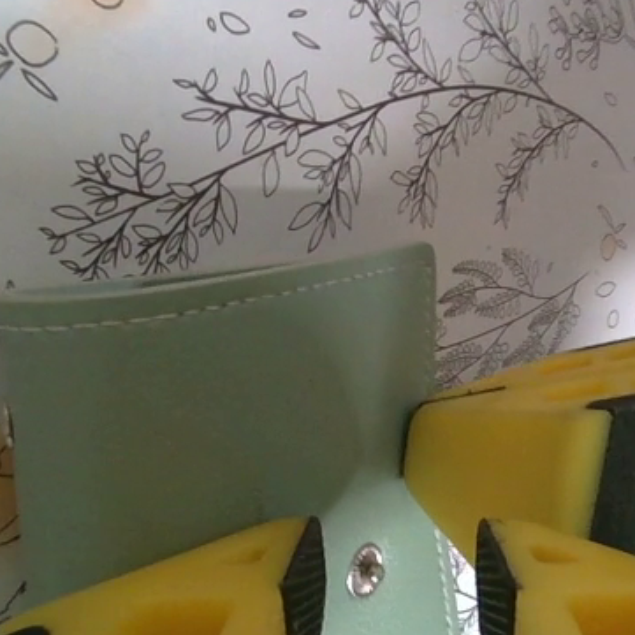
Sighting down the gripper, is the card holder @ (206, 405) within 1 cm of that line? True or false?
false
